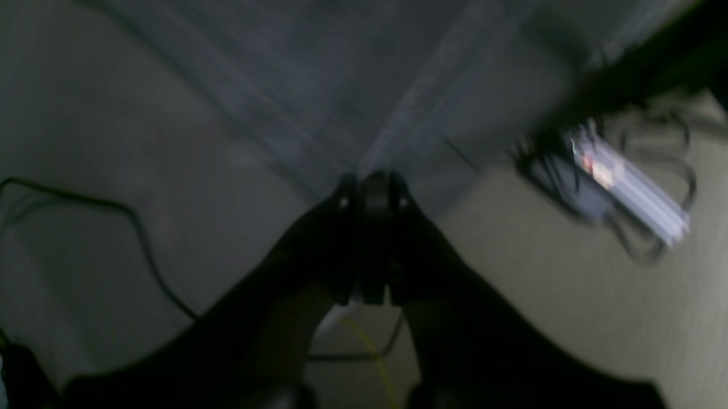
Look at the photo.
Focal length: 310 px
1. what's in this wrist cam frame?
A dark, blurry view past black gripper jaws of a greyish floor with some cables, a pale power strip at the right, and a flat blue-grey surface at the top.
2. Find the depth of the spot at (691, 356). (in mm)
approx. 732 mm
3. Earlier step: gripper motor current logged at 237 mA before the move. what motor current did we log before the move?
237 mA
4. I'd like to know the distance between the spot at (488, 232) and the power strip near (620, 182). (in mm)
approx. 310 mm
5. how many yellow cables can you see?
There is one thin yellow cable visible.
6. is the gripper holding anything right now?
No object can be made out in the gripper's dark jaws, though the image is dim and blurry.
